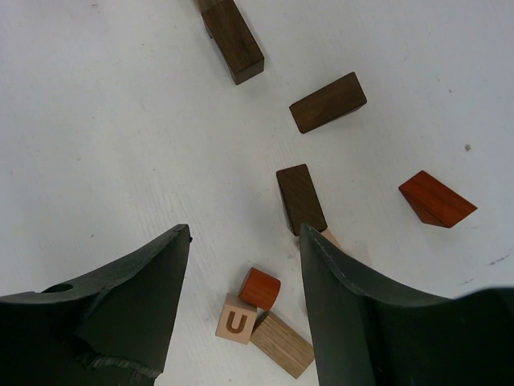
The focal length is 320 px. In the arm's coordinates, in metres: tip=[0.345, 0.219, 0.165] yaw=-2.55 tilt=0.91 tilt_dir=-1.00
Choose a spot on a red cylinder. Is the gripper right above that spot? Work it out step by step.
Red cylinder: pixel (260, 288)
Spot straight below the gripper: (247, 218)
Gap right in the picture ≈ 0.012 m
Gap up in the picture ≈ -0.059 m
Picture right, in the arm's axes = (cos(yaw), sin(yaw)) = (cos(-2.55), sin(-2.55)) = (-0.830, -0.558)
Picture up, in the arm's axes = (-sin(yaw), cos(yaw)) = (0.558, -0.830)
Move = gap right × picture right + gap up × picture up = 0.012 × (-0.830, -0.558) + (-0.059) × (0.558, -0.830) = (-0.043, 0.042) m
Target = tip + move = (0.345, 0.219) + (-0.043, 0.042) = (0.302, 0.261) m
Length of the move = √((-0.043)² + 0.042²) = 0.060 m
Lined up (within 0.02 m)? 0.060 ≥ 0.02, so no
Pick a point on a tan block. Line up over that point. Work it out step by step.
Tan block: pixel (282, 344)
Spot straight below the gripper: (247, 218)
Gap right in the picture ≈ 0.032 m
Gap up in the picture ≈ -0.113 m
Picture right, in the arm's axes = (cos(yaw), sin(yaw)) = (cos(-2.55), sin(-2.55)) = (-0.830, -0.558)
Picture up, in the arm's axes = (-sin(yaw), cos(yaw)) = (0.558, -0.830)
Move = gap right × picture right + gap up × picture up = 0.032 × (-0.830, -0.558) + (-0.113) × (0.558, -0.830) = (-0.090, 0.076) m
Target = tip + move = (0.345, 0.219) + (-0.090, 0.076) = (0.255, 0.295) m
Length of the move = √((-0.090)² + 0.076²) = 0.118 m
Already lined up (within 0.02 m)? 0.118 ≥ 0.02, so no
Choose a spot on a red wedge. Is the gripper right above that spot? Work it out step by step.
Red wedge: pixel (436, 200)
Spot straight below the gripper: (247, 218)
Gap right in the picture ≈ 0.165 m
Gap up in the picture ≈ 0.018 m
Picture right, in the arm's axes = (cos(yaw), sin(yaw)) = (cos(-2.55), sin(-2.55)) = (-0.830, -0.558)
Picture up, in the arm's axes = (-sin(yaw), cos(yaw)) = (0.558, -0.830)
Move = gap right × picture right + gap up × picture up = 0.165 × (-0.830, -0.558) + 0.018 × (0.558, -0.830) = (-0.127, -0.107) m
Target = tip + move = (0.345, 0.219) + (-0.127, -0.107) = (0.218, 0.112) m
Length of the move = √((-0.127)² + (-0.107)²) = 0.166 m
Lined up (within 0.02 m)? 0.166 ≥ 0.02, so no
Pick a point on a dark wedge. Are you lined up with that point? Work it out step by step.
Dark wedge: pixel (328, 102)
Spot straight below the gripper: (247, 218)
Gap right in the picture ≈ 0.072 m
Gap up in the picture ≈ 0.105 m
Picture right, in the arm's axes = (cos(yaw), sin(yaw)) = (cos(-2.55), sin(-2.55)) = (-0.830, -0.558)
Picture up, in the arm's axes = (-sin(yaw), cos(yaw)) = (0.558, -0.830)
Move = gap right × picture right + gap up × picture up = 0.072 × (-0.830, -0.558) + 0.105 × (0.558, -0.830) = (-0.001, -0.127) m
Target = tip + move = (0.345, 0.219) + (-0.001, -0.127) = (0.344, 0.092) m
Length of the move = √((-0.001)² + (-0.127)²) = 0.127 m
Lined up (within 0.02 m)? 0.127 ≥ 0.02, so no
